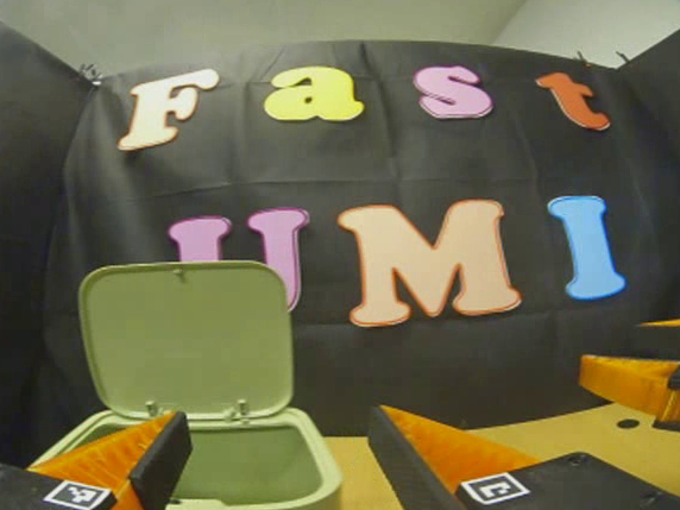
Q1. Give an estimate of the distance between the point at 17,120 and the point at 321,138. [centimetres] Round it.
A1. around 76 centimeters

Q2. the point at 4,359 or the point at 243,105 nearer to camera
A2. the point at 4,359

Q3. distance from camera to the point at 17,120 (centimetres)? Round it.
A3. around 60 centimeters

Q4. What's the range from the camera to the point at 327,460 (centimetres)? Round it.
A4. around 24 centimeters

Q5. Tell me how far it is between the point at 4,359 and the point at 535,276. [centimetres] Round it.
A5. around 115 centimeters

